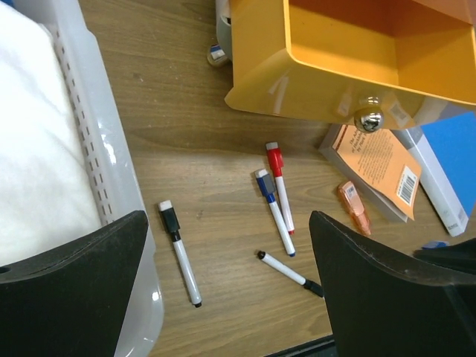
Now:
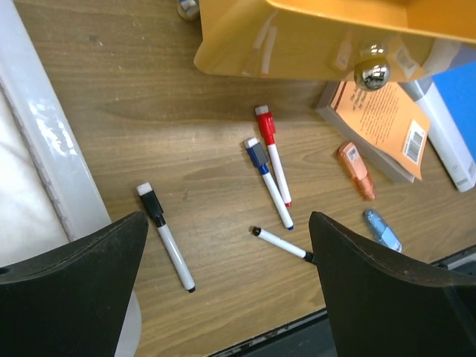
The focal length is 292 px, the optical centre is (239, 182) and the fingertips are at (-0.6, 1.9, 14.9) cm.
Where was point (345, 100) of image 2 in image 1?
[345, 142]
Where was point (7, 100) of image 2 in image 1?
[77, 116]
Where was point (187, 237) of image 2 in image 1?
[198, 254]
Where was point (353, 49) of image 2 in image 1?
[353, 99]
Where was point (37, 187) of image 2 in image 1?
[88, 188]
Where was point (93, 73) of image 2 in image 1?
[132, 103]
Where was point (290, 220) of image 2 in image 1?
[292, 247]
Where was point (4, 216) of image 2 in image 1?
[63, 209]
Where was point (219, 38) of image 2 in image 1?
[249, 82]
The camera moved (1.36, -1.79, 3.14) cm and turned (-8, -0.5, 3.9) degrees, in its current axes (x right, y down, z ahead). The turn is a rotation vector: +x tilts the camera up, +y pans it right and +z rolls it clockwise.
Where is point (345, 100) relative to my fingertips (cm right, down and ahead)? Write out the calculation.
Same point in image 1: (345, 142)
Lens distortion: small
With the camera's turn undone = (345, 142) rotated by (8, 0.5, -3.9) degrees = (347, 92)
Parallax in y = 92 - 100 = -8 px, too small to triangulate
Estimated depth ≈ 34.0 cm
Right of the camera = (x - centre x) × depth / focal length = (345 - 239) × 34.0 / 292 = 12.3 cm
Down from the camera = (y - centre y) × depth / focal length = (100 - 182) × 34.0 / 292 = -9.5 cm
Offset = (right, down, depth) - fingertips = (12.3, -9.5, 34.0) - (-0.6, 1.9, 14.9) = (12.9, -11.4, 19.1) cm
Between the fingers? no
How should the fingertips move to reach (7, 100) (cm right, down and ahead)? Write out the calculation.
Same point in image 1: (77, 116)
Lens distortion: small
With the camera's turn undone = (77, 116) rotated by (8, 0.5, -3.9) degrees = (68, 84)
Parallax in x = 68 - 7 = 61 px
Pixels from centre = 68 - 239 = -171 px
Depth = (focal length × move right - pixels from centre × move ahead) / parallax = (292 × 1.36 - (-171) × 3.14) / 61 = (397.12 - (-536.94)) / 61 = 934.06 / 61 = 15.3 cm
Right of the camera ≈ -12.3 cm
Down from the camera ≈ -4.4 cm
Offset = (right, down, depth) - fingertips = (-12.3, -4.4, 15.3) - (-0.6, 1.9, 14.9) = (-11.7, -6.3, 0.4) cm
Between the fingers? no
